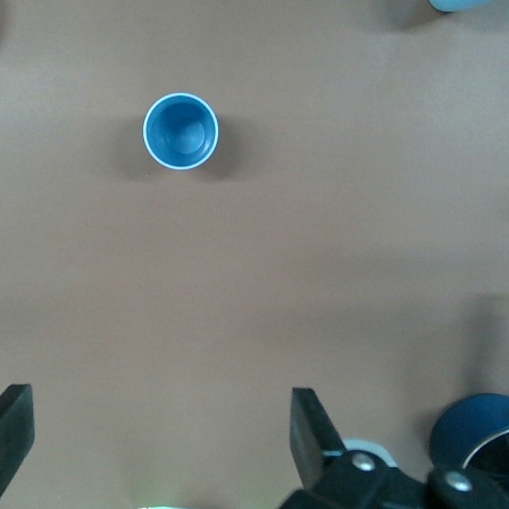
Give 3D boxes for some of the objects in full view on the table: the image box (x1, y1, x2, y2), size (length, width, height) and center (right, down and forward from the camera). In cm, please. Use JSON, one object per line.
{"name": "blue cup", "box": [143, 92, 219, 170], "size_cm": [8.1, 8.1, 8.7], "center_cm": [-8.4, -14.3, 50.9]}

